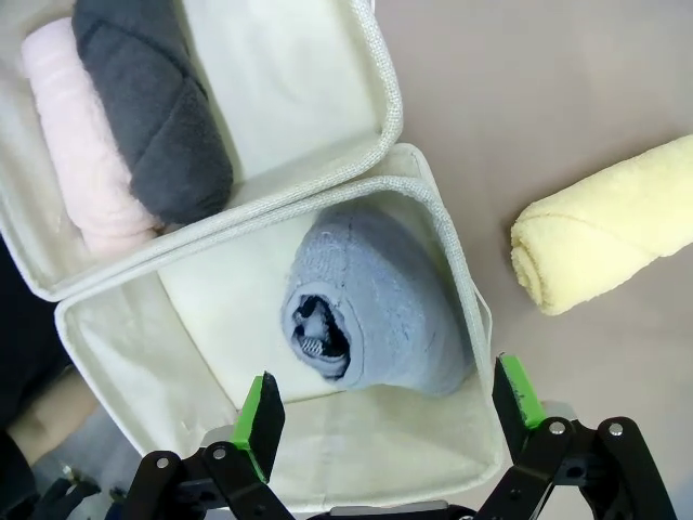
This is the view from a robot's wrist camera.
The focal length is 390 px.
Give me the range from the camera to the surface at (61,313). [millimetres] 229
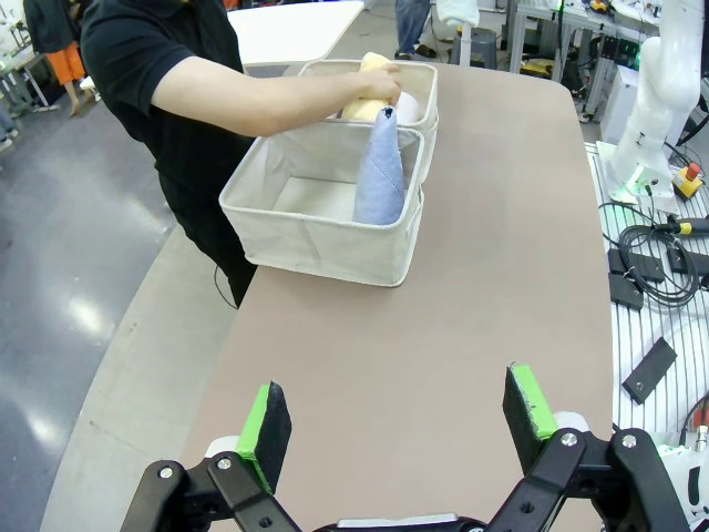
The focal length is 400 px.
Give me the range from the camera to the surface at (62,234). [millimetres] 2093
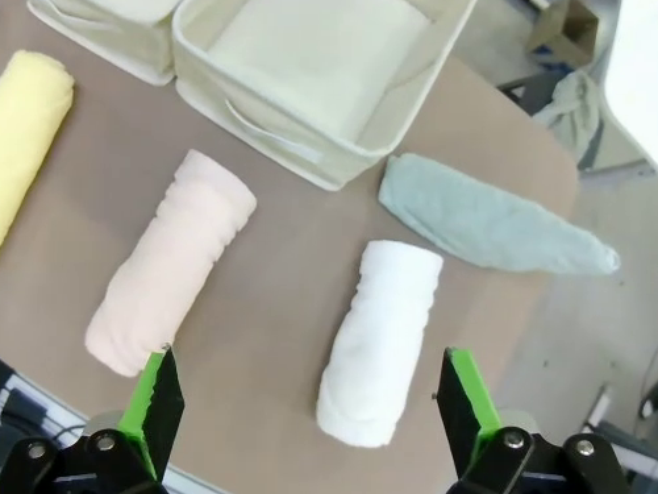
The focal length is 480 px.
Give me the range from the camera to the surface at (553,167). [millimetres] 610
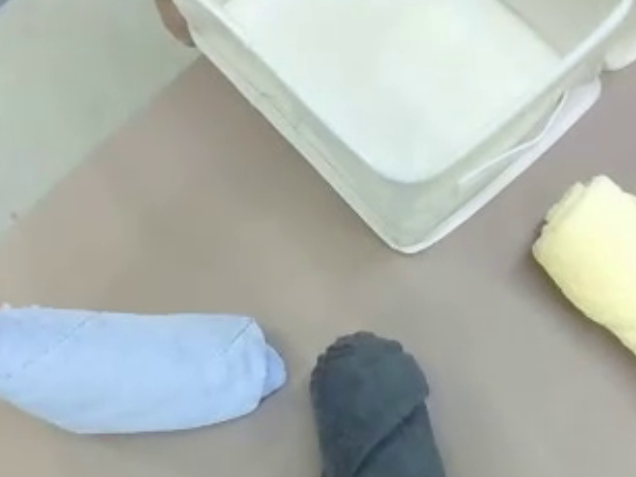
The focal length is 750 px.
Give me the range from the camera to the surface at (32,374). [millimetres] 422
